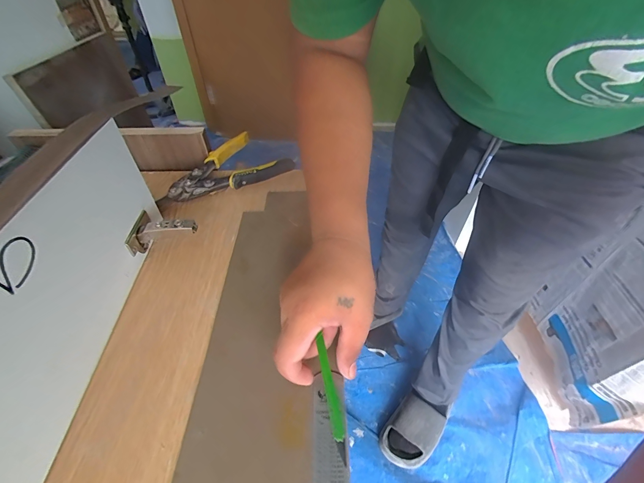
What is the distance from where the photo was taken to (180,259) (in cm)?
39.0

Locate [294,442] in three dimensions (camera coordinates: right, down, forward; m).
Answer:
(-0.023, 0.166, 0.248)

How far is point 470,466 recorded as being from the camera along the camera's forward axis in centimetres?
74.2

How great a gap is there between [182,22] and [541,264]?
179.5cm

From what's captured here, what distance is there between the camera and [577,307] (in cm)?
77.6

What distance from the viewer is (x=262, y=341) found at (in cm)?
30.8

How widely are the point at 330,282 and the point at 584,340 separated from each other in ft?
2.760

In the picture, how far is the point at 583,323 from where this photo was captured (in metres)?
0.761

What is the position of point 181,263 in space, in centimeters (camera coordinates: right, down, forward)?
(-18.0, 2.9, 38.5)

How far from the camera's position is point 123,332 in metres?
0.319

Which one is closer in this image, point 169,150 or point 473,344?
point 169,150

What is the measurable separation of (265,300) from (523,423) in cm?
87.4

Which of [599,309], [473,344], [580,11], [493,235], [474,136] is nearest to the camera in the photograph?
[580,11]

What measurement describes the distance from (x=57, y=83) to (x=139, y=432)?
2.425 feet

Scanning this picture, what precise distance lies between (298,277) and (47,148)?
0.818ft

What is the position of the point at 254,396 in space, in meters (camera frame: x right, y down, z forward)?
(-0.062, 0.143, 0.275)

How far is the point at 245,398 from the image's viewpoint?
27.5 cm

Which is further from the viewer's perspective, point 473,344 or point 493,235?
point 473,344

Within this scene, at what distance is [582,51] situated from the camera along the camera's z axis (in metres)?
0.182

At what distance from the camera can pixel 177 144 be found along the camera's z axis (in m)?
0.505

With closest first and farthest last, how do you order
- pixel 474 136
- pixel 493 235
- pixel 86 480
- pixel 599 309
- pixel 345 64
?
1. pixel 86 480
2. pixel 345 64
3. pixel 474 136
4. pixel 493 235
5. pixel 599 309

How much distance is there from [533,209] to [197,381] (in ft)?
1.580
